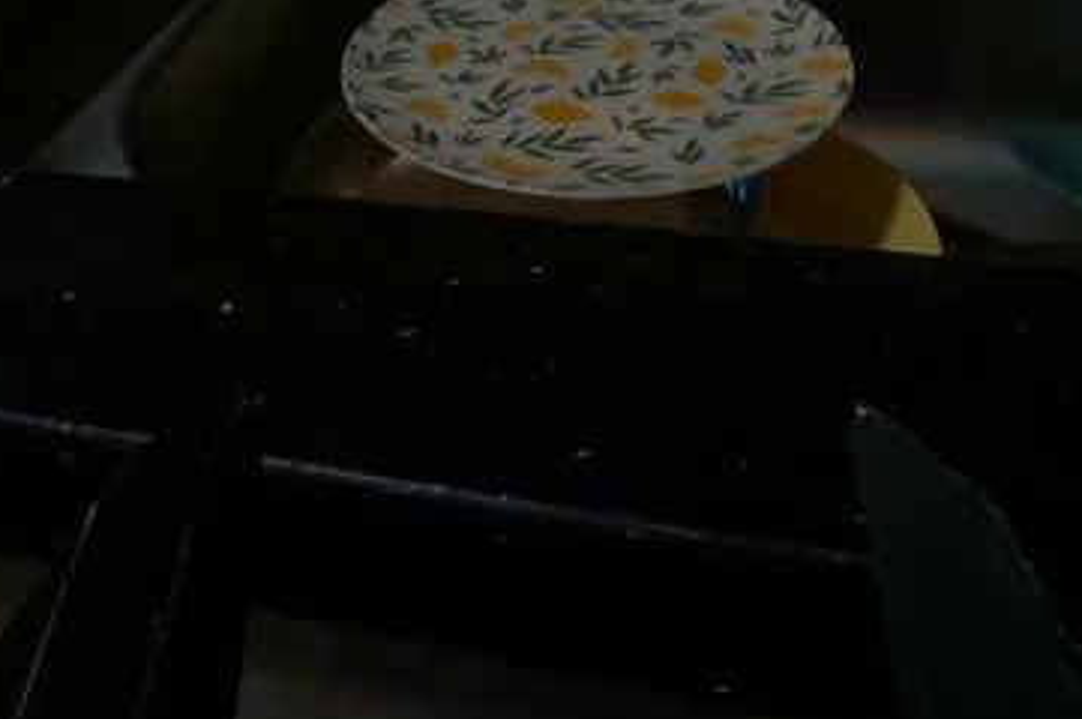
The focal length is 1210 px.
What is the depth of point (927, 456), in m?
0.095
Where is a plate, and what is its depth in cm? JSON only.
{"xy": [555, 73], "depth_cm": 46.2}
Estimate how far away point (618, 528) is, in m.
0.167
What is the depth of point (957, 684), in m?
0.089
